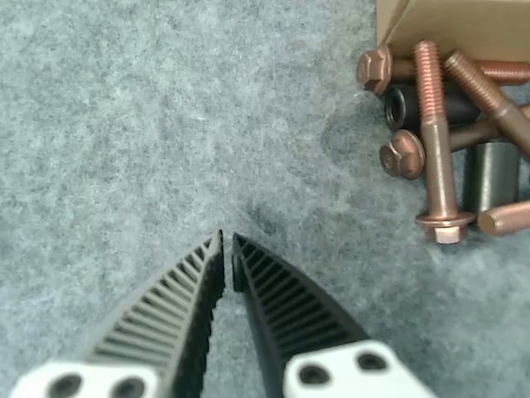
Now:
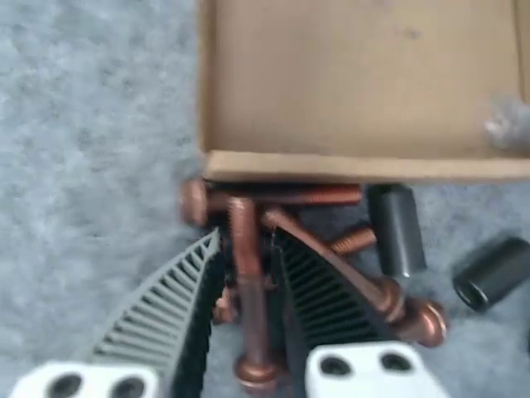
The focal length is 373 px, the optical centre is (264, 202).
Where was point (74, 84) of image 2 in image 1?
out of view
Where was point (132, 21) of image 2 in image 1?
out of view
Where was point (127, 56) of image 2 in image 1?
out of view
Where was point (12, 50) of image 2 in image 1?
out of view
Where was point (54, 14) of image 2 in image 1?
out of view
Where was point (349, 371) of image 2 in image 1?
on the gripper
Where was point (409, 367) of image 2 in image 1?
on the gripper
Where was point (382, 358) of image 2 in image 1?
on the gripper
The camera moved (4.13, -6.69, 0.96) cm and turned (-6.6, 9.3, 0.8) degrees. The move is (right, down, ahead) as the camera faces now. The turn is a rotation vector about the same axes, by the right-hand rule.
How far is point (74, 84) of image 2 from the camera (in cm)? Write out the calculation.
In image 1: out of view, so can't triangulate
Depth by eye ≈ 13.2 cm
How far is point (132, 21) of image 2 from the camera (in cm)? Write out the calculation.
In image 1: out of view, so can't triangulate
Depth by eye ≈ 13.5 cm
